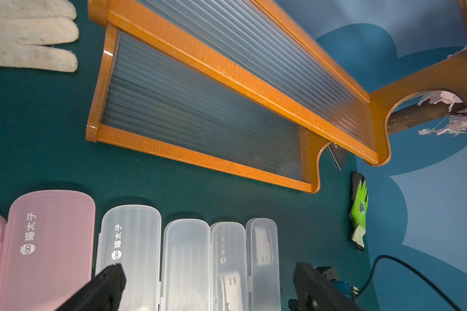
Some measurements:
Which way is the plain pink case at (44, 275) from the gripper, left or right? Confirmed: left.
The white glove sideways from the fingers: how far? No need to be exact. Maybe 229 millimeters to the left.
if the hand moves 100 millimeters straight ahead, does it still fall short of the white glove
Write 1 for yes and 0 for no. 1
In the end effector's frame, where vertically is the white glove compared with the gripper's line of pointing? No need to be exact. A correction of 131 millimeters up.
For the plain pink case at (44, 275), give the up-or-down offset from the gripper's boresight in the wrist image. No need to be exact. Roughly 85 millimeters down.
How far must the jaws travel forward to reach the level of the plain pink case at (44, 275)? No need to be exact. Estimated 52 millimeters.
